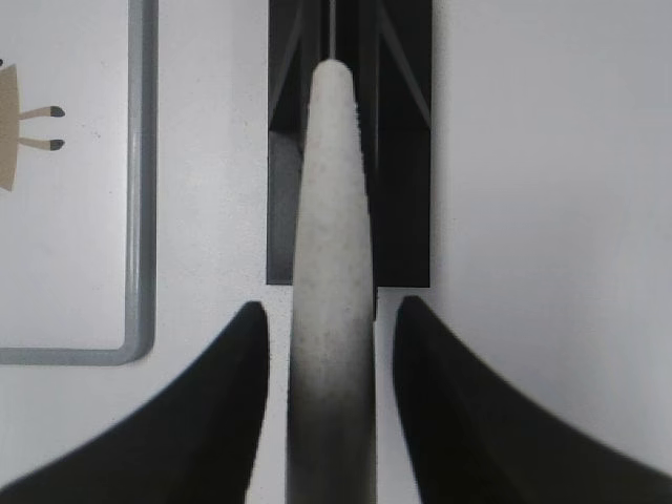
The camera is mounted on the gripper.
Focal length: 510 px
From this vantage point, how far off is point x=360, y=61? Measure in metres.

0.127 metres.

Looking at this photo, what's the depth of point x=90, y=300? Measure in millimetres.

249 millimetres.

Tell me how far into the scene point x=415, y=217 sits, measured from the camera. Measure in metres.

0.246 metres.

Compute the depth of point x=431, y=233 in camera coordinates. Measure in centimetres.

24.9 centimetres.

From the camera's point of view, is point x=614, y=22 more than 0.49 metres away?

Nope.

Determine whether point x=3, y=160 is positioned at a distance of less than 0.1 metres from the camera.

Nope.

